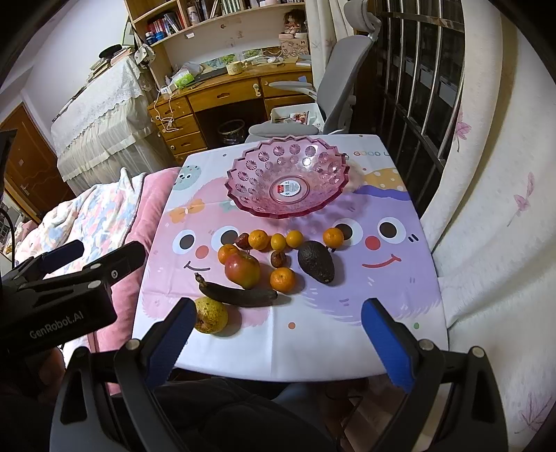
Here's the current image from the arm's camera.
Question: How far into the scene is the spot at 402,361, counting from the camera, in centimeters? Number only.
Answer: 7.0

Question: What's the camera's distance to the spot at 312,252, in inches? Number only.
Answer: 14.1

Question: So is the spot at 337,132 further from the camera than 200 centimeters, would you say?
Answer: No

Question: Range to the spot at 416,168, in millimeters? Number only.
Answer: 575

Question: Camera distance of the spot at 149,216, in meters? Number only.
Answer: 0.757

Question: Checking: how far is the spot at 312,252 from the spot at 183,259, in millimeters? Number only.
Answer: 297

